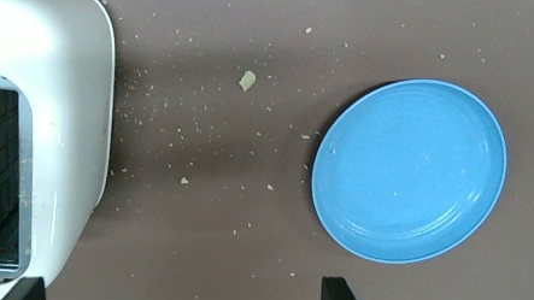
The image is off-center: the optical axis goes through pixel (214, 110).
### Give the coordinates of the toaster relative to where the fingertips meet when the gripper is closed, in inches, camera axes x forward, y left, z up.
(4.6, 4.2, 4.0)

